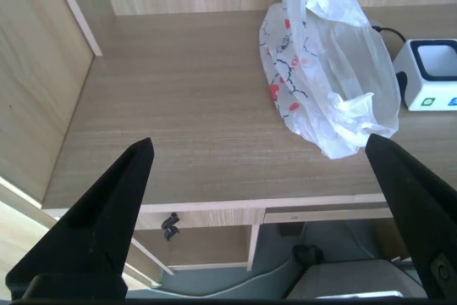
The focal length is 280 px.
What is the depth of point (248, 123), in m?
0.456
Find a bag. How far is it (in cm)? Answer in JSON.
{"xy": [331, 93], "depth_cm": 31.8}
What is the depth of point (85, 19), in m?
0.485
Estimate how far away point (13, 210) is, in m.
0.347
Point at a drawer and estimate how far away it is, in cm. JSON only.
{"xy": [234, 216], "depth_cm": 47.1}
